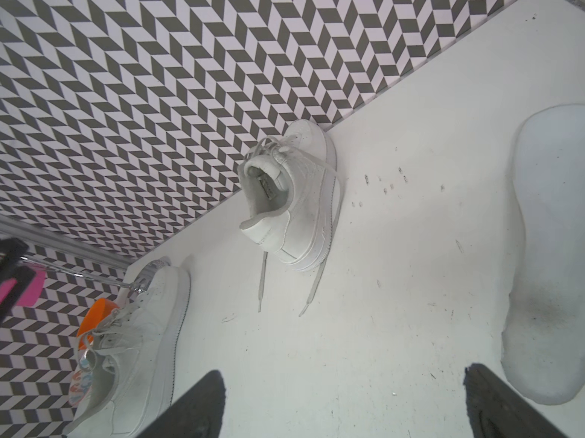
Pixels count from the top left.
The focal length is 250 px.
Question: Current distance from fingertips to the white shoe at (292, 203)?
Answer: 23.5cm.

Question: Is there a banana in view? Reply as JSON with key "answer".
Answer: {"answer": "no"}

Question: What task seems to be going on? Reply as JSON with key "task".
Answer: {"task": "handling shoes and an insole"}

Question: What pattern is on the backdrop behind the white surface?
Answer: dark and light geometric checks

